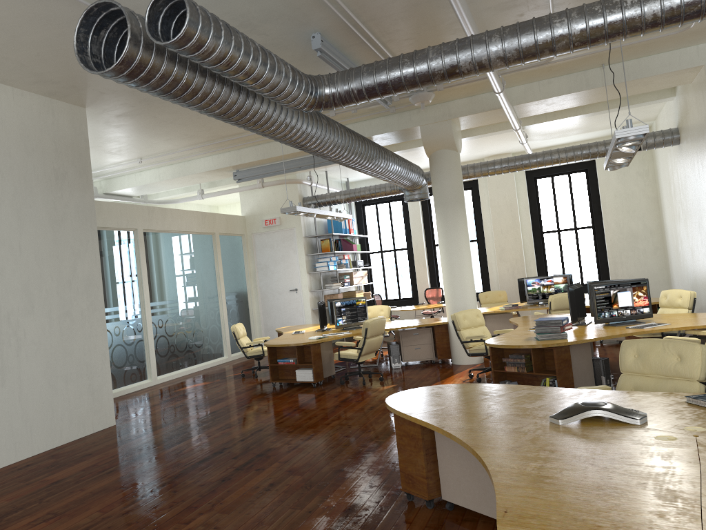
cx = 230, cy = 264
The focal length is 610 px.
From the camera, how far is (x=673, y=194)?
12.4 meters

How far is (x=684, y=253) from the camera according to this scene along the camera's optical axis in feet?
39.2

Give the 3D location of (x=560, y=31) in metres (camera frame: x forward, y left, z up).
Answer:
(4.94, -2.66, 1.88)

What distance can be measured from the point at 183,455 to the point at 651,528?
16.1ft

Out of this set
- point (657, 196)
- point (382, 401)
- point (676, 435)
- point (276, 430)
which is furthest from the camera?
point (657, 196)

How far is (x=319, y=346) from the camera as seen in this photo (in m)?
9.90

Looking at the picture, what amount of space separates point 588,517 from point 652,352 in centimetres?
291

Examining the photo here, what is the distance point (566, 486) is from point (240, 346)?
8.91m

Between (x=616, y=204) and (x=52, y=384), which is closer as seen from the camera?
(x=52, y=384)

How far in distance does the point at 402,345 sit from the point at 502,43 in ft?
22.1

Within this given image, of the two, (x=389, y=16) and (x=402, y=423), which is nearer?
(x=402, y=423)

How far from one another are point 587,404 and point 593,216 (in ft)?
45.3

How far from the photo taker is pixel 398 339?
36.5 ft

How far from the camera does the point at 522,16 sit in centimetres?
693

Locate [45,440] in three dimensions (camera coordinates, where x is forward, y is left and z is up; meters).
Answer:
(7.36, 2.23, -2.11)

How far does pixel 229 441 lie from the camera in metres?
6.91

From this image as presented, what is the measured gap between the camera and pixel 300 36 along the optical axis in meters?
6.86

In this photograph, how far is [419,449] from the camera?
14.4 feet

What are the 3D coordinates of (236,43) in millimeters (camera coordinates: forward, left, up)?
(4525, -44, 1635)

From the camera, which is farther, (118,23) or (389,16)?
(389,16)

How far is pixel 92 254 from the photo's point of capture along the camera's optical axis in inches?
331

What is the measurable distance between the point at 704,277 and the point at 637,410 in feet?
28.2

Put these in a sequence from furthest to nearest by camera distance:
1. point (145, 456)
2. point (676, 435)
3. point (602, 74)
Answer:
1. point (602, 74)
2. point (145, 456)
3. point (676, 435)
